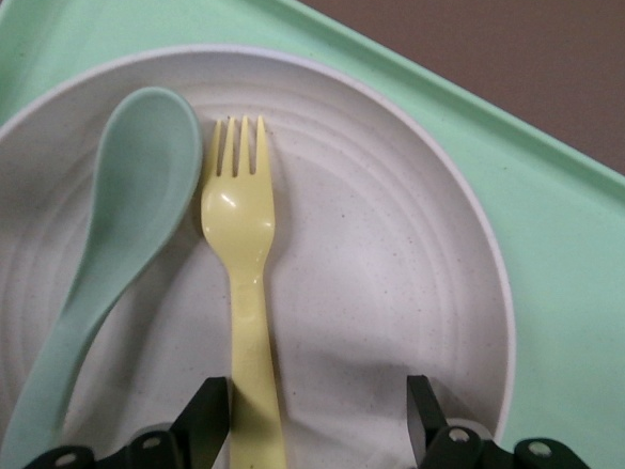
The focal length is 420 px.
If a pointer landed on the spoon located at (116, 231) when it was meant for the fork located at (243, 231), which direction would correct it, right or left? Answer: Right
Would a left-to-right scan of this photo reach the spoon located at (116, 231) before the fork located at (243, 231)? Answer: Yes
